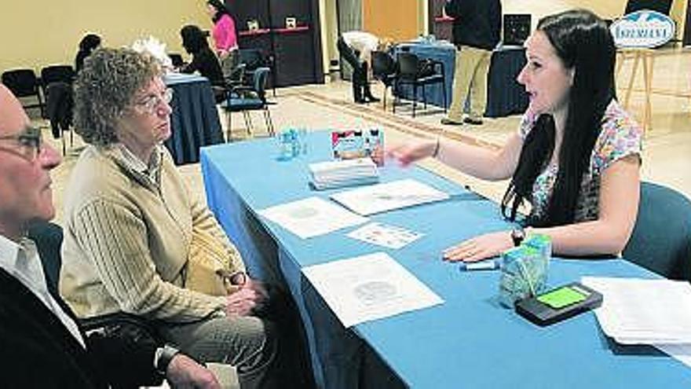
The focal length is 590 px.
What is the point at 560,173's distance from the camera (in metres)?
1.70

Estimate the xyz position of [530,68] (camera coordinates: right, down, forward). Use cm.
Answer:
(54, -37, 173)

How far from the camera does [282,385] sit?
1837 millimetres

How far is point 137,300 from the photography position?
156 centimetres

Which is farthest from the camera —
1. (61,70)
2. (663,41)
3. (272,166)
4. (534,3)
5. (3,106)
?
(534,3)

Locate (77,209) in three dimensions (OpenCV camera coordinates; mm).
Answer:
(-697, 39, 1542)

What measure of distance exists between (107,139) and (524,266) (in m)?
1.15

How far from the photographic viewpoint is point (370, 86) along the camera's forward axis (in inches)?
358

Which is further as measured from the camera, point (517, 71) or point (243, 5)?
point (243, 5)

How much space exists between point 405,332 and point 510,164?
1091mm

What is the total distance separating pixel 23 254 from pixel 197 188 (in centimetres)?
386

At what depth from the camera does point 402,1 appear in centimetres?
1024

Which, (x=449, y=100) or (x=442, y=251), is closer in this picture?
(x=442, y=251)

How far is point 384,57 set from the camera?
7.71 metres

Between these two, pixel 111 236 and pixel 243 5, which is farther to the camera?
pixel 243 5

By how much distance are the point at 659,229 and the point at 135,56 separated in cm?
154

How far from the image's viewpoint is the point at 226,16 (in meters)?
7.93

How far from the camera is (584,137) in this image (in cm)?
164

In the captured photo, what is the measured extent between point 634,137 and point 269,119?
6013 millimetres

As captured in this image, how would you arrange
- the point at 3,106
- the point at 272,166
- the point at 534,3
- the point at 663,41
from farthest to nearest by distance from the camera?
the point at 534,3 → the point at 663,41 → the point at 272,166 → the point at 3,106

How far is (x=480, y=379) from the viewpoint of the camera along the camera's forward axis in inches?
39.8

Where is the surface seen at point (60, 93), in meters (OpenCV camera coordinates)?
(-2.79, -0.98, 5.80)

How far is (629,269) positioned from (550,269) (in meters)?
0.19
